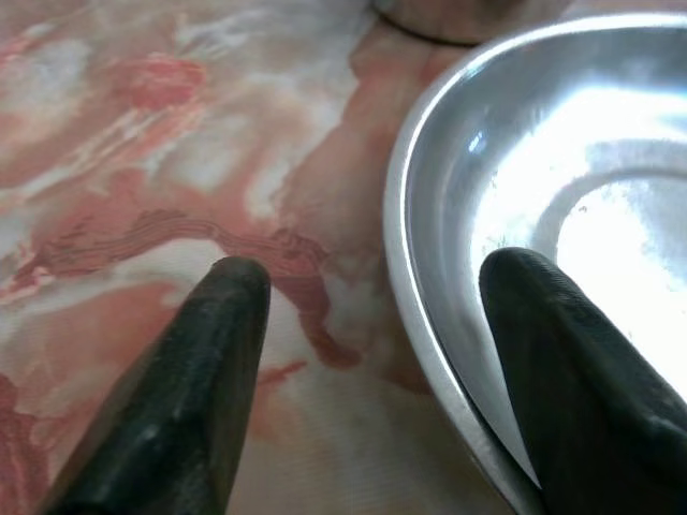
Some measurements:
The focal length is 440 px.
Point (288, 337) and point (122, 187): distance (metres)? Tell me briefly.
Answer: About 0.086 m apart.
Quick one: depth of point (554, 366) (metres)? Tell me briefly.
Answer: The camera is 0.070 m from point (554, 366).
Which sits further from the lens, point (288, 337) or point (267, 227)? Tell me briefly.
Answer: My answer is point (267, 227).
